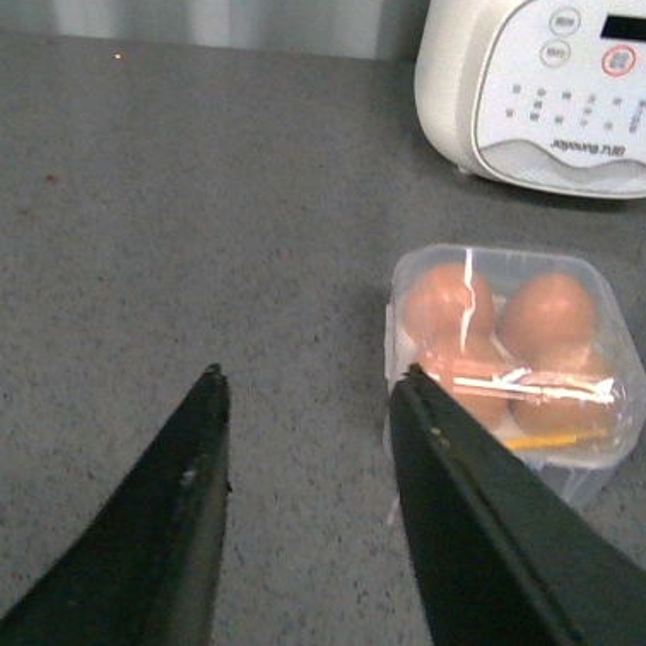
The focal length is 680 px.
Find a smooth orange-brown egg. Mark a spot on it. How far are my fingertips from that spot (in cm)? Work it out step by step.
Where the fingertips would meet: pixel (305, 389), depth ≈ 10.2 cm
Smooth orange-brown egg: pixel (551, 311), depth ≈ 30.1 cm
Forward = object depth − fingertip depth = 30.1 − 10.2 = 19.9 cm
Right of the fingertips ≈ 12.7 cm
Down from the fingertips ≈ 0.8 cm
Distance = √(forward² + right² + down²) = √(19.9² + 12.7² + 0.8²) = 23.6 cm
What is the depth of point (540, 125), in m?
0.438
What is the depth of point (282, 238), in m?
0.440
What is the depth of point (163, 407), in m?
0.322
